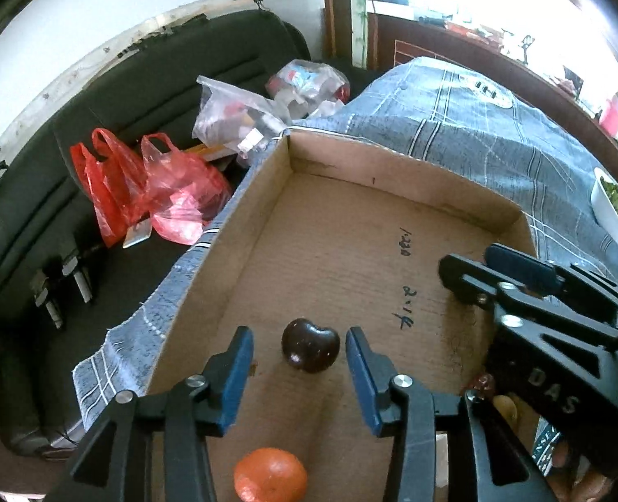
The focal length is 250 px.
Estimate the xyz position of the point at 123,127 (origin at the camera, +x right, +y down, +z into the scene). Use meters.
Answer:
(-0.591, -0.416, 0.586)

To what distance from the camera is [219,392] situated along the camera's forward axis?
69 millimetres

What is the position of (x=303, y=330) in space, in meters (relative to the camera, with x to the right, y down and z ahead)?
(-0.003, 0.037, 0.115)

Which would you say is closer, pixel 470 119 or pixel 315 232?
pixel 315 232

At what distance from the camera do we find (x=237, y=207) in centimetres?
13.7

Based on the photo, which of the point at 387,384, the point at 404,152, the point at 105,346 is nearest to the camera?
the point at 387,384

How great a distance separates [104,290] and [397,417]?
0.789 m

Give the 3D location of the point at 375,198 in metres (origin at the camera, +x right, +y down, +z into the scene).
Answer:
(0.051, -0.040, 0.188)

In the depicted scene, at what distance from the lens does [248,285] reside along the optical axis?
5.86 inches

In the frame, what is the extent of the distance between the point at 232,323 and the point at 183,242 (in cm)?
50.4

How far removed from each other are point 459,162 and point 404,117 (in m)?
0.076

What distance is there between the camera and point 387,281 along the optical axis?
0.153 m

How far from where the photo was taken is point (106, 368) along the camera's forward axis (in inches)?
5.64

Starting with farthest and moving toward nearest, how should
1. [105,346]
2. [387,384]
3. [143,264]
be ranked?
[143,264], [105,346], [387,384]

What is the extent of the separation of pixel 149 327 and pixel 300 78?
807 millimetres

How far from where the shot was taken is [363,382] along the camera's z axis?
3.21 inches

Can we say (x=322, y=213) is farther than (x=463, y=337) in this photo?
Yes

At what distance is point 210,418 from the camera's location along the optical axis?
60mm

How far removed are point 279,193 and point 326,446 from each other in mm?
168

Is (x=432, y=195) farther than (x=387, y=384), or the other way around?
(x=432, y=195)

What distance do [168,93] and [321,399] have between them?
3.066ft

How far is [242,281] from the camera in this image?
0.150 m

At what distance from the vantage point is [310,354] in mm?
111
